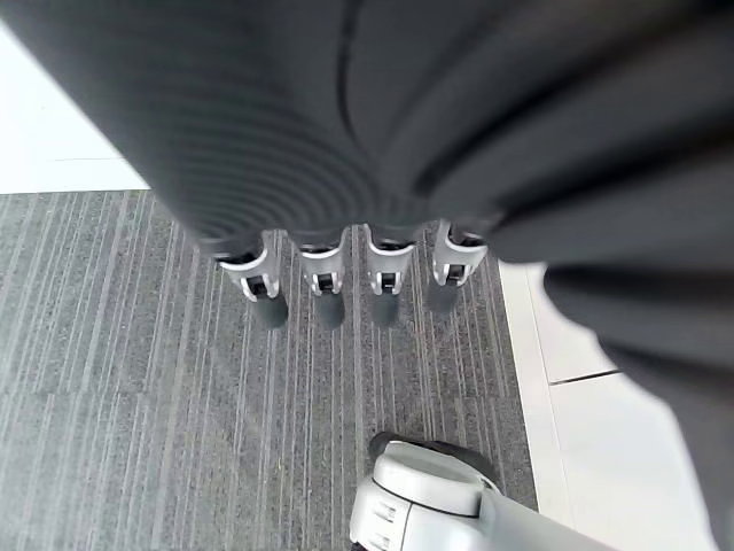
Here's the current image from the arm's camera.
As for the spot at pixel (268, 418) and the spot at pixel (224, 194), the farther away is the spot at pixel (268, 418).
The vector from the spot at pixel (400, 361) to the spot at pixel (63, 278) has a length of 60.2 cm.
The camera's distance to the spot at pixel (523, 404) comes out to 57.3 cm.
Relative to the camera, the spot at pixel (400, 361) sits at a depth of 58.6 cm.
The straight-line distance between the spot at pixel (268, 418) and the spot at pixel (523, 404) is 40.1 cm.
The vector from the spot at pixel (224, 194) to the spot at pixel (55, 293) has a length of 75.3 cm.
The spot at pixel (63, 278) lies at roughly 62.7 cm from the camera.
